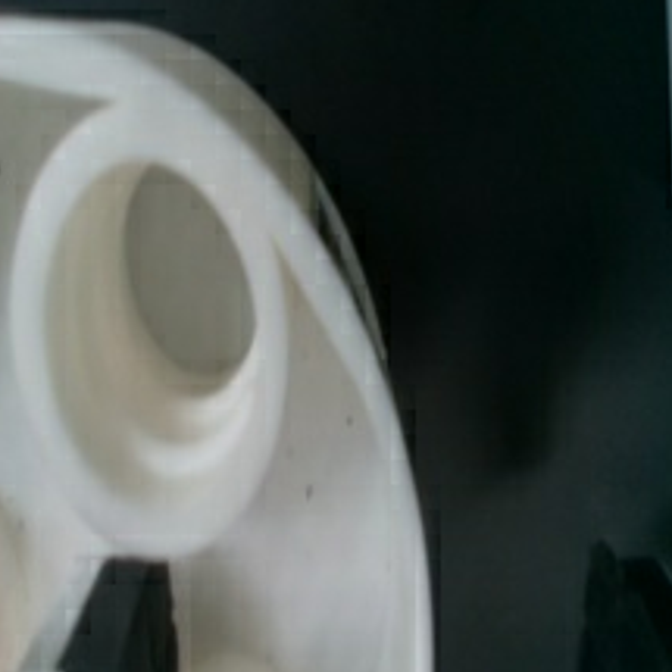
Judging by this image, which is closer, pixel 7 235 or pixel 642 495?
pixel 7 235

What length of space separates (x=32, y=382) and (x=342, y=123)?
2.01 inches

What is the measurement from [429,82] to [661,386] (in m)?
0.06

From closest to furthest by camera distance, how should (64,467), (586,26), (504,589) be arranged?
(64,467) → (586,26) → (504,589)

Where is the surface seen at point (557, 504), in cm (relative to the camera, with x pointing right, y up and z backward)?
(4.6, -2.0, -10.1)

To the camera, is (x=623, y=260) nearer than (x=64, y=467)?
No

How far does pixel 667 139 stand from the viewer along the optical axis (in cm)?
8.8

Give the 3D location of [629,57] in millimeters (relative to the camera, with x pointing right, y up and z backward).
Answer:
(51, 27, -85)

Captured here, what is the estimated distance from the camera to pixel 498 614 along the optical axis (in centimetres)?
10.5

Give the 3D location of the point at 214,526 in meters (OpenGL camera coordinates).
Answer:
(-0.016, -0.014, -0.067)

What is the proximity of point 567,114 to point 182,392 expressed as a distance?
72mm

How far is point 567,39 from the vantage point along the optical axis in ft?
0.28

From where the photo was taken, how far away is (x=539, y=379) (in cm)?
9.6

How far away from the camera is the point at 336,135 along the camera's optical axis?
3.37 inches

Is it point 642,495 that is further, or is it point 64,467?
point 642,495

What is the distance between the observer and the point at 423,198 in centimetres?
8.8

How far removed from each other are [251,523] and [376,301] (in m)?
0.03

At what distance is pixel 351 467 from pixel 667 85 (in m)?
0.07

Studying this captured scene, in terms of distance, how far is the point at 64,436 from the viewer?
6.3cm

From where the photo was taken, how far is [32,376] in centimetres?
6.1

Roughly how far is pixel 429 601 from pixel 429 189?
49 mm

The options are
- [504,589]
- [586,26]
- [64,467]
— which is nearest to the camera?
[64,467]

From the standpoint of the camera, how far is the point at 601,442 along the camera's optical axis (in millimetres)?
99
